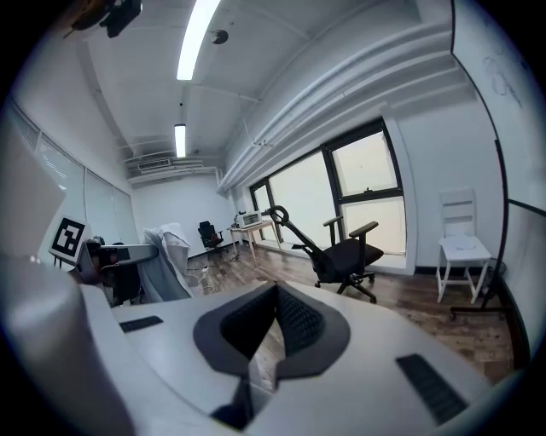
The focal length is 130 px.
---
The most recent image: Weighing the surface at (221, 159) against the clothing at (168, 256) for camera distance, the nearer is the clothing at (168, 256).
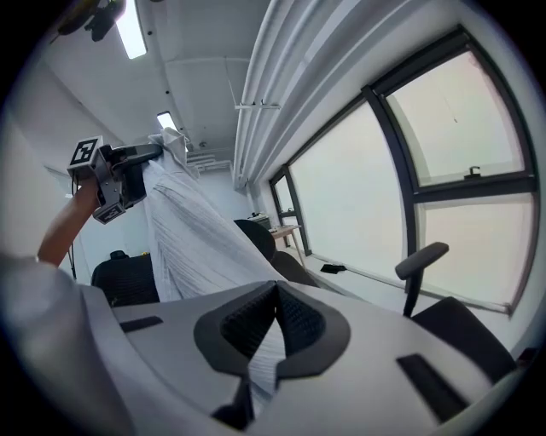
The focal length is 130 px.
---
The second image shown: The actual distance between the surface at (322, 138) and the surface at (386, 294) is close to 1700 mm.
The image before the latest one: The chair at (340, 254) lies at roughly 1105 mm from the camera.
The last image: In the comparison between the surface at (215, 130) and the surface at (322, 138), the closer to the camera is the surface at (322, 138).
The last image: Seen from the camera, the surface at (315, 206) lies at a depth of 1792 mm.
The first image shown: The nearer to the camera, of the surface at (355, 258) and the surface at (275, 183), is the surface at (355, 258).
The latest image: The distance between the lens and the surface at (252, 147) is 1675 mm.
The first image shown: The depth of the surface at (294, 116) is 1270 mm.
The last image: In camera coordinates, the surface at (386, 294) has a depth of 808 mm.
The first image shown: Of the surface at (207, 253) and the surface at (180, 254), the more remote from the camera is the surface at (207, 253).
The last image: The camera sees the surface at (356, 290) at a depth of 1020 mm.
